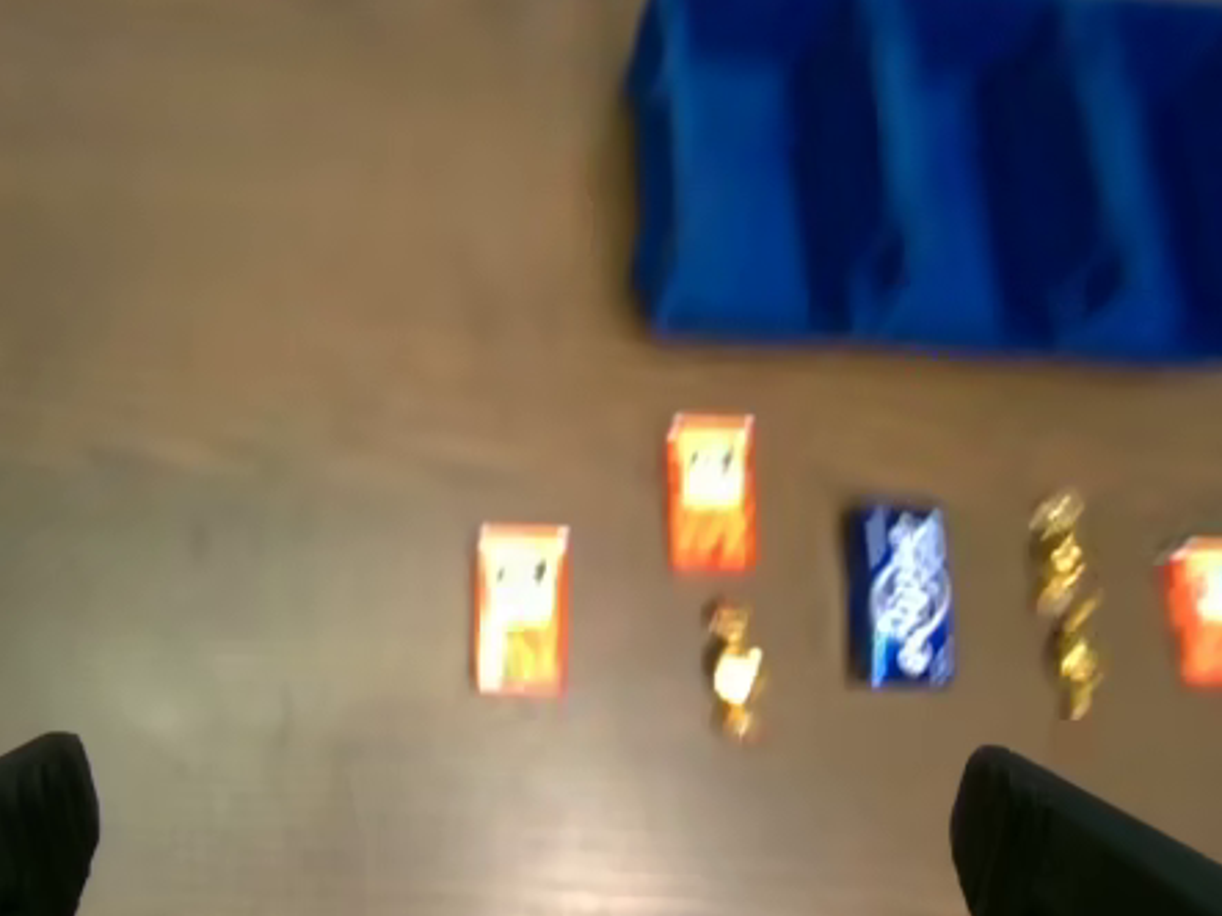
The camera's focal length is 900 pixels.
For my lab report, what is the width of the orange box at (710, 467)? ~39 millimetres.
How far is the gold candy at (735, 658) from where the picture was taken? ~377 millimetres.
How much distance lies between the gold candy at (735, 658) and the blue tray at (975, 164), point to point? ~285 millimetres.
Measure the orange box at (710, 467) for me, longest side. ~71 millimetres.
